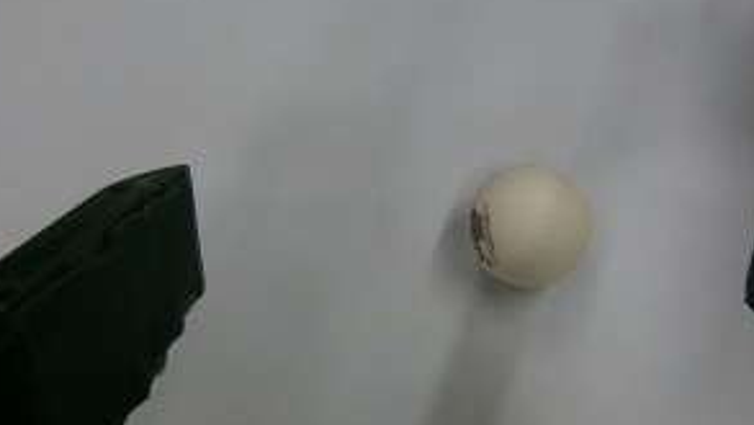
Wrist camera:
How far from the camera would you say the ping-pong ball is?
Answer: 167mm
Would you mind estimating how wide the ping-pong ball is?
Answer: 37mm
